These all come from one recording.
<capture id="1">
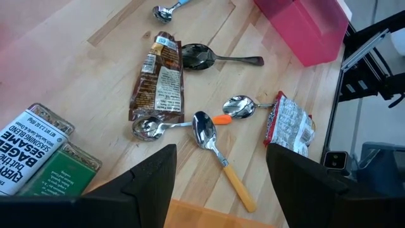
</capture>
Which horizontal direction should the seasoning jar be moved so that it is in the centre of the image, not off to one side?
right
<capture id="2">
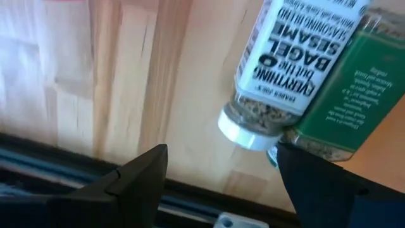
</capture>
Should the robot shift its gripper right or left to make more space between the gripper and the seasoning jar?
left
